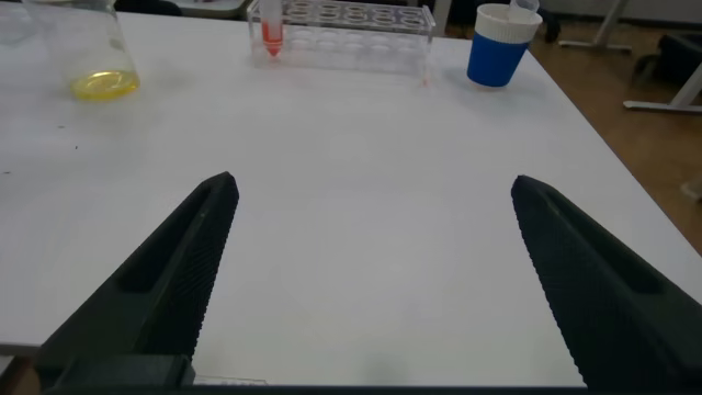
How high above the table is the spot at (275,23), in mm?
57 millimetres
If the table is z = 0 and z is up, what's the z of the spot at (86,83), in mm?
21 millimetres
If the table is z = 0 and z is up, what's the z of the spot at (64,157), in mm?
0 millimetres
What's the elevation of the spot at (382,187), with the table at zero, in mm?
0 millimetres
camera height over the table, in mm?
223 millimetres
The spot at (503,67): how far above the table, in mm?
36 millimetres
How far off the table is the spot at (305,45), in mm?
26 millimetres
